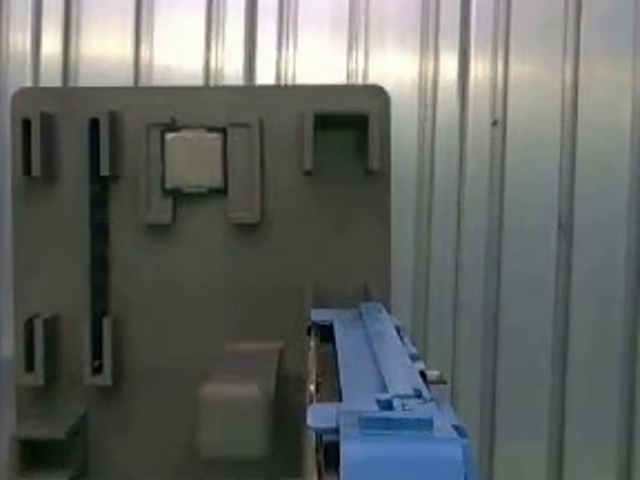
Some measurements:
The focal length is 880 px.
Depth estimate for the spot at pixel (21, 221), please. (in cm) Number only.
48.4
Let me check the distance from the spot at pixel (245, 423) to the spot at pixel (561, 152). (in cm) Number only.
25.0
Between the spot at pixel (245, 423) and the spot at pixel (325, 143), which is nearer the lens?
spot at pixel (245, 423)
